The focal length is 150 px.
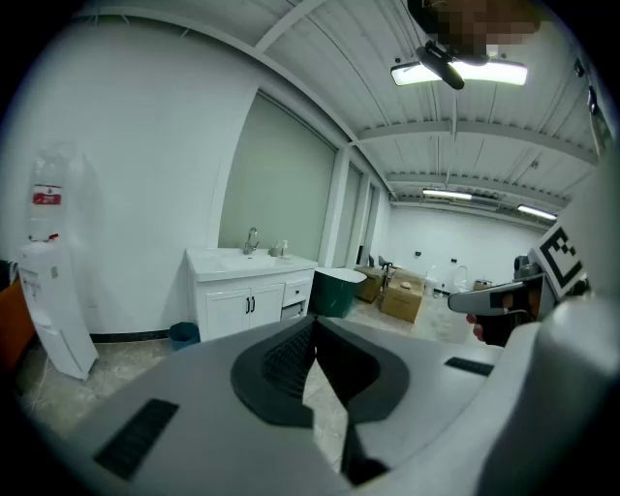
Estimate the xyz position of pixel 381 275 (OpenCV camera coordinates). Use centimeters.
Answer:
(125.3, 56.5, 252.7)

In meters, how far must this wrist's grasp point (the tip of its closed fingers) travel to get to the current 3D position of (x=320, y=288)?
1.67

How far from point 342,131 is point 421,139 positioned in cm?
137.4

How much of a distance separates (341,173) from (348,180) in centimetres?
52.9

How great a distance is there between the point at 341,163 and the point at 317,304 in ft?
7.56

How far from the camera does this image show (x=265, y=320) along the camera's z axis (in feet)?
3.45

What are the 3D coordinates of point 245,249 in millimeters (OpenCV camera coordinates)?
(-626, 40, 1281)

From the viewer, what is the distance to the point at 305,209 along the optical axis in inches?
81.09

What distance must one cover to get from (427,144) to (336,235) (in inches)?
91.88

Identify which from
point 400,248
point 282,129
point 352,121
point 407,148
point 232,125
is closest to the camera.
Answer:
point 232,125

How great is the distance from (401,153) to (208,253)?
352.9 cm

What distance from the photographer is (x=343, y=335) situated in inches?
3.05

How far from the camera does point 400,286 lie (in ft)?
7.08

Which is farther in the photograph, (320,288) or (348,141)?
(348,141)

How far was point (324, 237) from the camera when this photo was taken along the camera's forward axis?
242.4 cm

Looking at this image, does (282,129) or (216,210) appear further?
(282,129)

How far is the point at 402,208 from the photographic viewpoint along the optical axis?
4.51 m

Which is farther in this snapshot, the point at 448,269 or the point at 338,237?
the point at 448,269

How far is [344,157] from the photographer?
2328 mm

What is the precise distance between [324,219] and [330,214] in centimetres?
13.9

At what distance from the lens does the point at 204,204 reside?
1.00 m

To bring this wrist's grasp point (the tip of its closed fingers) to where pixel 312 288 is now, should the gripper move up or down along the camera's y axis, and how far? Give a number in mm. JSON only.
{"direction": "down", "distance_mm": 491}

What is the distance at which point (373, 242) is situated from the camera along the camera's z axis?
3.77m

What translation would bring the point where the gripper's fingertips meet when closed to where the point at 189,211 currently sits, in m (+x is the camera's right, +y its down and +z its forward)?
(-0.964, -0.312, 0.806)

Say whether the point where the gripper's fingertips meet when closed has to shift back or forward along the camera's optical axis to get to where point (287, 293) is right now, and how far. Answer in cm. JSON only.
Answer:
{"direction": "forward", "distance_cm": 105.7}

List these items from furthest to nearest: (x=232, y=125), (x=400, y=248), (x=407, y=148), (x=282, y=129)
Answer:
(x=400, y=248) → (x=407, y=148) → (x=282, y=129) → (x=232, y=125)

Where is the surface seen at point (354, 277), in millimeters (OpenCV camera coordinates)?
(583, 465, 2018)
